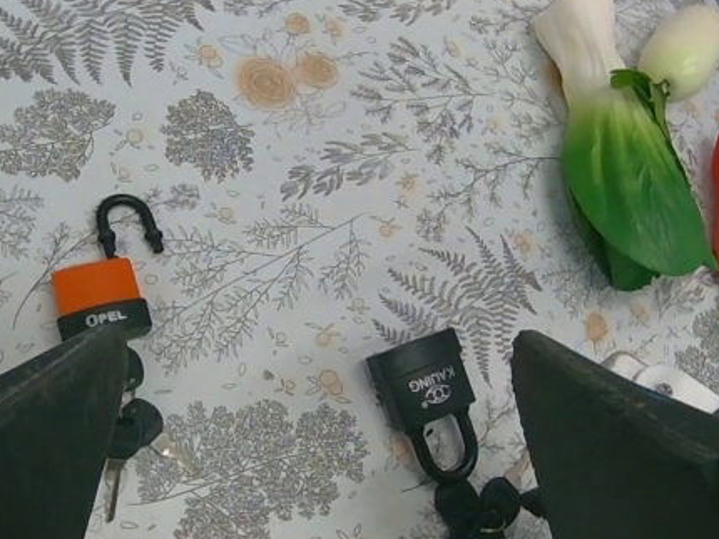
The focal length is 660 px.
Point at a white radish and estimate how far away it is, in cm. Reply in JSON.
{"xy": [681, 46], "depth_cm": 52.5}
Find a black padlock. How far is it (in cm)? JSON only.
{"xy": [422, 384], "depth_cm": 38.3}
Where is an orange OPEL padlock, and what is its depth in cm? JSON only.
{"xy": [102, 302], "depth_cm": 33.9}
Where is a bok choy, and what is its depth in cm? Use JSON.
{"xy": [629, 166], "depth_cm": 45.6}
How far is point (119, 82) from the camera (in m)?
0.405
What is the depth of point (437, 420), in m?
0.408
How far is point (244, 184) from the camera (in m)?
0.413
